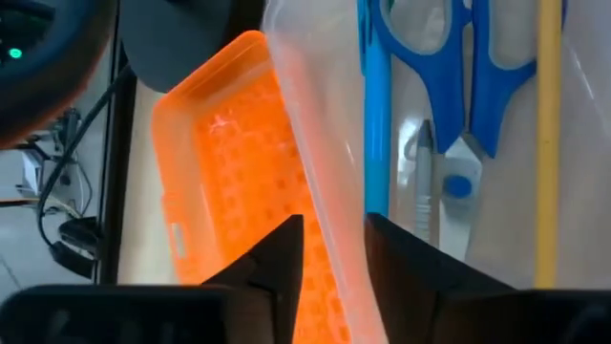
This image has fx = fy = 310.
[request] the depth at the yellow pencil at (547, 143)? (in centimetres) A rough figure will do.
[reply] Maybe 12 cm.
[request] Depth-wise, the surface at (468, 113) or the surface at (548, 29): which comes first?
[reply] That would be the surface at (548, 29).
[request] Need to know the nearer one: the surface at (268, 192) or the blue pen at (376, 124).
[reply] The blue pen at (376, 124), it seems.
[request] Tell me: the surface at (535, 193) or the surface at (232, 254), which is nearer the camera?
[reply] The surface at (535, 193) is nearer.
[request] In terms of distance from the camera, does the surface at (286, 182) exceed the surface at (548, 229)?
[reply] yes
